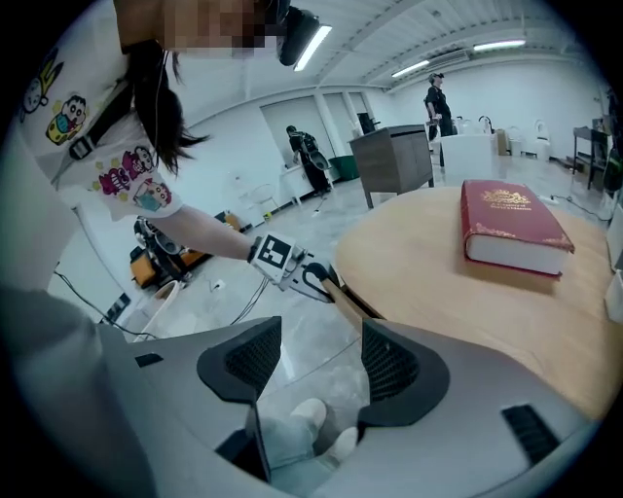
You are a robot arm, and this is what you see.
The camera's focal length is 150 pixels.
[INFO] the point at [439, 283] camera range (centimetres): 16.6
[INFO] the point at [324, 246] observed depth (centimetres): 130.4
[INFO] the point at [439, 283] distance from the point at [324, 246] (centimetres): 114.5
[INFO] Euclidean the point at [407, 156]–the point at [322, 129] (centimetres): 348.9
